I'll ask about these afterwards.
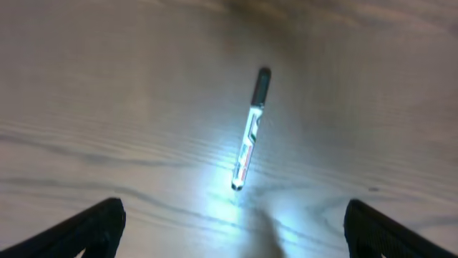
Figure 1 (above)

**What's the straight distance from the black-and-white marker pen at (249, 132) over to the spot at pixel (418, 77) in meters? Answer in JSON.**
{"value_m": 0.184}

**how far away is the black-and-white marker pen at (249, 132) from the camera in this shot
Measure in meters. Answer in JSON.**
{"value_m": 0.254}

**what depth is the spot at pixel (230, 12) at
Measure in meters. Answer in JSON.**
{"value_m": 0.245}

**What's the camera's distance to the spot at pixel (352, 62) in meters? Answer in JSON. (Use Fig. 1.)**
{"value_m": 0.243}

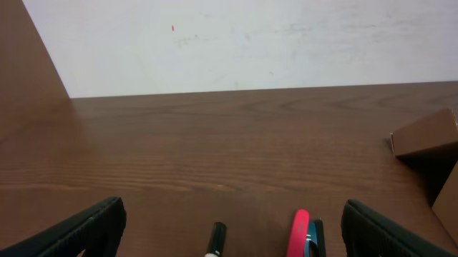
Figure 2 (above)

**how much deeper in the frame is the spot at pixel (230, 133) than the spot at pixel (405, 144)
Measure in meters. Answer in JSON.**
{"value_m": 0.117}

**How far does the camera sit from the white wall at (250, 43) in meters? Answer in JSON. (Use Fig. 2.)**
{"value_m": 0.524}

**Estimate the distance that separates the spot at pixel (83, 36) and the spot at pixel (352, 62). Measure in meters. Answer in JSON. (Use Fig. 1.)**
{"value_m": 0.302}

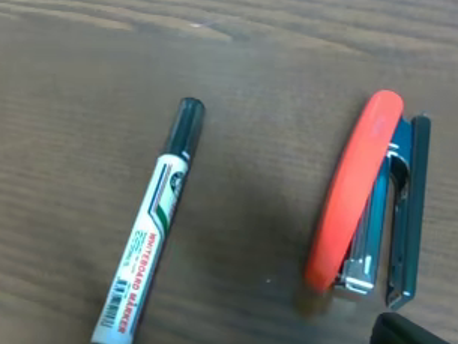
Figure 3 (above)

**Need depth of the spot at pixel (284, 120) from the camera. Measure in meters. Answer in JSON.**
{"value_m": 0.266}

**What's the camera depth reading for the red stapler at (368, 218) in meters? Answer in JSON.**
{"value_m": 0.223}

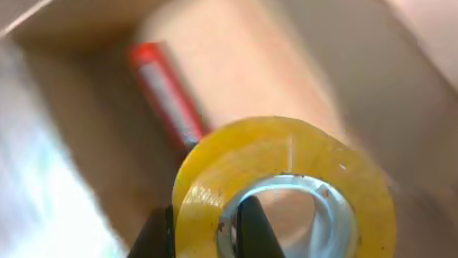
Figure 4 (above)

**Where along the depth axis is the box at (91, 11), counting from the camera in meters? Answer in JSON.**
{"value_m": 0.234}

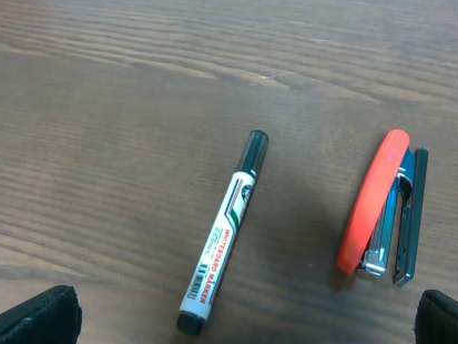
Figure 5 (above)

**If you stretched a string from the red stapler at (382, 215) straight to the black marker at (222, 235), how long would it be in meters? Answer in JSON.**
{"value_m": 0.096}

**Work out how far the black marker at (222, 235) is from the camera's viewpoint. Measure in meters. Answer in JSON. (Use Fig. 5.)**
{"value_m": 0.208}

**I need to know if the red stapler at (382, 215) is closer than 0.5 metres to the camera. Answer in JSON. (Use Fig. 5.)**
{"value": true}

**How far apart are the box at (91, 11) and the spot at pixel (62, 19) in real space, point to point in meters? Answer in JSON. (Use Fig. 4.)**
{"value_m": 0.021}

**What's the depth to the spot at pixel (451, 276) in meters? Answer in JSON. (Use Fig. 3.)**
{"value_m": 0.228}

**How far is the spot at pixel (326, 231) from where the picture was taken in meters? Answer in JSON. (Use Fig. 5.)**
{"value_m": 0.223}

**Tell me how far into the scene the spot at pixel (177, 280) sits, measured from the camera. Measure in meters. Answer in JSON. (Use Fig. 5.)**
{"value_m": 0.210}

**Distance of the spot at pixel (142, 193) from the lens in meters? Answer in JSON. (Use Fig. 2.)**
{"value_m": 0.329}

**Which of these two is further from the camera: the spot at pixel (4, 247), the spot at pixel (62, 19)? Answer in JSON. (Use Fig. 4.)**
{"value": "spot at pixel (4, 247)"}

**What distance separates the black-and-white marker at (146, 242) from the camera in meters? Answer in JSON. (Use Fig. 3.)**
{"value_m": 0.207}

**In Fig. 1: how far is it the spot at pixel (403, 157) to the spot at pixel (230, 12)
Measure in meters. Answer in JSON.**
{"value_m": 0.249}

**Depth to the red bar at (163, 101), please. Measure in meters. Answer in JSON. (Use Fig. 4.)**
{"value_m": 0.290}

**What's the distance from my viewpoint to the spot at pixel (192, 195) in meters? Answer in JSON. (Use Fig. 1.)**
{"value_m": 0.294}

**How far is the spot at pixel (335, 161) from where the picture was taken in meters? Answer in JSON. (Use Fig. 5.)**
{"value_m": 0.252}

